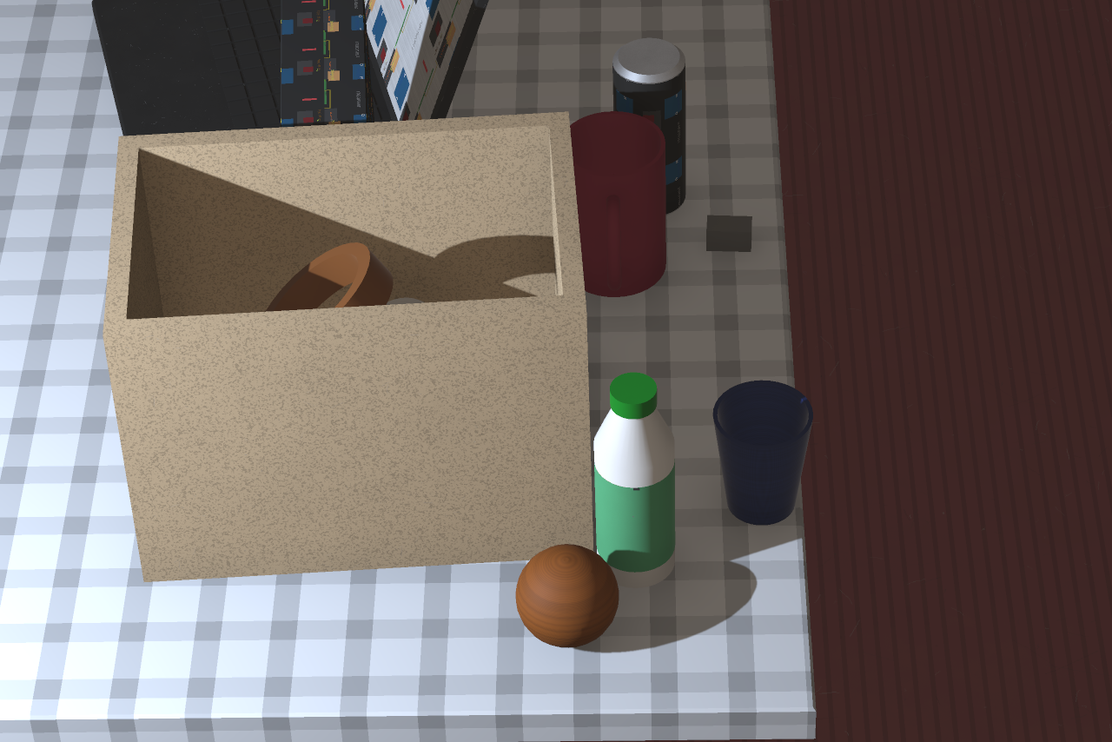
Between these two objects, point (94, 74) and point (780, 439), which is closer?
point (780, 439)

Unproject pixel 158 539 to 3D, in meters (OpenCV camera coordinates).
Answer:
(-0.261, 0.111, 2.084)

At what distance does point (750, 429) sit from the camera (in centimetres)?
213.9

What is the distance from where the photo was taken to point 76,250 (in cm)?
236.7

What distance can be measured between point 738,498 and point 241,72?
0.623 m

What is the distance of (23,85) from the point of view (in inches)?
99.21

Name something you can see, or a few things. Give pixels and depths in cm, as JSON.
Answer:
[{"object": "block", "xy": [729, 233], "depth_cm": 233.3}, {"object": "mug", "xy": [620, 202], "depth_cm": 225.0}]

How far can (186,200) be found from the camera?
6.994 feet

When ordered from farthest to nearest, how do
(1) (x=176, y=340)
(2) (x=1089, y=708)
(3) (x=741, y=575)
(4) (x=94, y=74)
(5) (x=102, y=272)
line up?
(2) (x=1089, y=708) → (4) (x=94, y=74) → (5) (x=102, y=272) → (3) (x=741, y=575) → (1) (x=176, y=340)

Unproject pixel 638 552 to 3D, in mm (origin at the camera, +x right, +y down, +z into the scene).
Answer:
(54, 118, 2070)

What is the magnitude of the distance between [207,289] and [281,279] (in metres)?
0.052

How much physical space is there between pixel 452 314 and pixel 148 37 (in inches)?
26.52

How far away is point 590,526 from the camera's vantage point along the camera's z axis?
2.096 metres

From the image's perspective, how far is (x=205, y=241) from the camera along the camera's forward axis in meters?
2.156

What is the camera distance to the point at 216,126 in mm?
2454

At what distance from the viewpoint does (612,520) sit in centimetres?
205.7

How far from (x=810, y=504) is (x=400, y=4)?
0.787 meters

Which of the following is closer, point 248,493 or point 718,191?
point 248,493
